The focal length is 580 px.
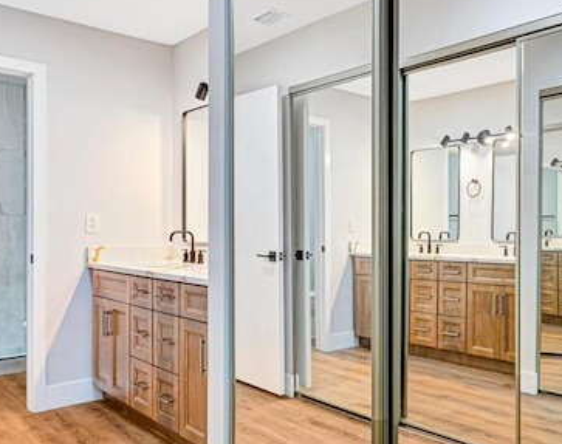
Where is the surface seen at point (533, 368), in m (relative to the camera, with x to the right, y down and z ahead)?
(0.90, 0.52, 1.98)

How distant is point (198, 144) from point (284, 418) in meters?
2.30

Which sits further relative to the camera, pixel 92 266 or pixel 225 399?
pixel 92 266

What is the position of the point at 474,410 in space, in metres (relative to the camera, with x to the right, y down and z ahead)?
(0.72, 0.70, 2.08)

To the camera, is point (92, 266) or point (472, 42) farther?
point (92, 266)

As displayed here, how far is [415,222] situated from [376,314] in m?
0.36

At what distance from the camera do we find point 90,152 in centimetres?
387

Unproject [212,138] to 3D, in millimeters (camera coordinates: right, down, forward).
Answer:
(-254, -315, 2217)

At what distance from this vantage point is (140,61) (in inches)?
161

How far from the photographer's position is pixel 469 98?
1917 millimetres

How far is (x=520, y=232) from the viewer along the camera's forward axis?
1958mm

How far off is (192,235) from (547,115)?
2.62m

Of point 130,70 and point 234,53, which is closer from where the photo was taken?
point 234,53

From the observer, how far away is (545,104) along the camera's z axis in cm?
180

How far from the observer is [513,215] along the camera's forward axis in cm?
196

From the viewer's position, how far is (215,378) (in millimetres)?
2172

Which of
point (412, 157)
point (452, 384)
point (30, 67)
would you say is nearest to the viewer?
point (412, 157)

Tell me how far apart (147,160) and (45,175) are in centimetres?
70

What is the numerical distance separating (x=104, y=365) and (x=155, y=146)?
1.53m

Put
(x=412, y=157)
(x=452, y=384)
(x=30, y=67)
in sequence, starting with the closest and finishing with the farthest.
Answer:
(x=412, y=157) < (x=452, y=384) < (x=30, y=67)

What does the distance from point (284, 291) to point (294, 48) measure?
864 mm

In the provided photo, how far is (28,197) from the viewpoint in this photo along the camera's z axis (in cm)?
370

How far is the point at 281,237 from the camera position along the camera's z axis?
6.87ft
